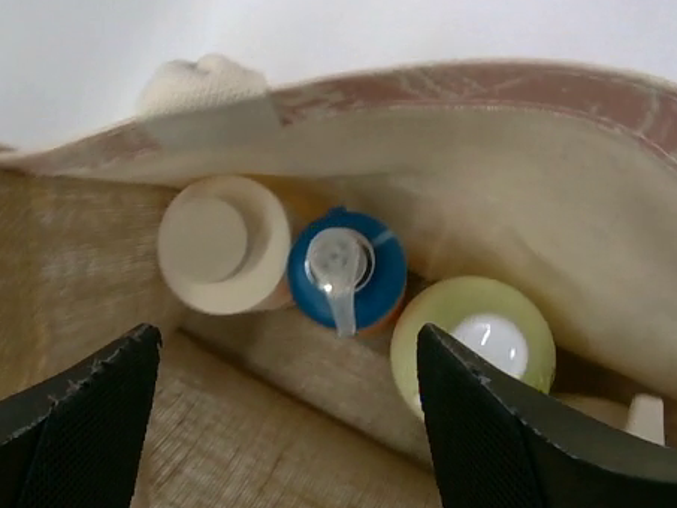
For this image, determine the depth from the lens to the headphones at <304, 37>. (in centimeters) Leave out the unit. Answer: Can't see any headphones.
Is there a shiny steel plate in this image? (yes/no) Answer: No.
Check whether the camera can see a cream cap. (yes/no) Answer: Yes.
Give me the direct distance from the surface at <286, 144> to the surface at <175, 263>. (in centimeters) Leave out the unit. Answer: 10
